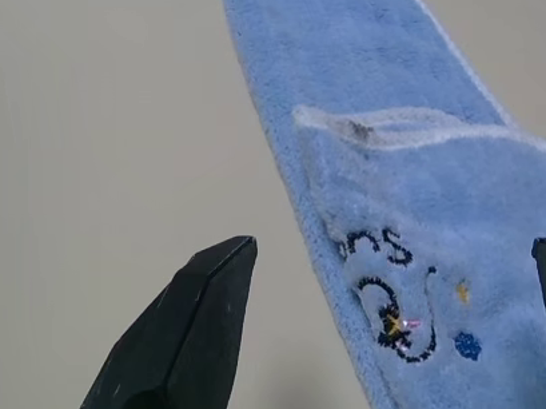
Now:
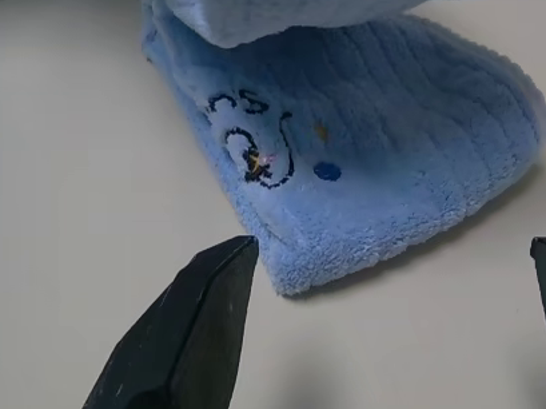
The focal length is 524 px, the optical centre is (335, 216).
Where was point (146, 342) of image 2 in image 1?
on the gripper
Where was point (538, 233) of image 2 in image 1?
out of view
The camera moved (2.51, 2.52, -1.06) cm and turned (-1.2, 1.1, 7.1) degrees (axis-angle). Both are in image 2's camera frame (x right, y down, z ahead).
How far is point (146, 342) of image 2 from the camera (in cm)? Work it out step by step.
Same point in image 1: it moves with the camera, so can't triangulate
Depth by eye ≈ 8.3 cm
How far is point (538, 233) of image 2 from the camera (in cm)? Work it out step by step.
Same point in image 1: out of view, so can't triangulate
Depth by eye ≈ 20.4 cm
